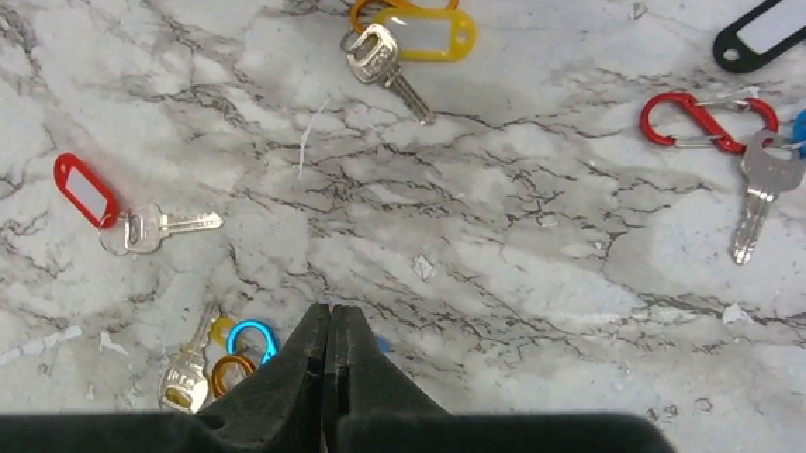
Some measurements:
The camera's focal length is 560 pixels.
Q1. For grasp planning: is the width of the yellow tag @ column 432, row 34 less than 1cm?
a. Yes
b. No
A1. b.

Q2. With the yellow tag as the goal, is the required motion of the blue clip @ column 241, row 325 to the left or to the right in the image?
a. right
b. left
A2. a.

Q3. Pick up or down. In the frame, which way is the red-tagged key from the yellow tag?
a. down
b. up
A3. a.

Q4. Does the blue clip @ column 241, row 325 need to move down or up in the image so that it reaches the yellow tag?
a. down
b. up
A4. b.

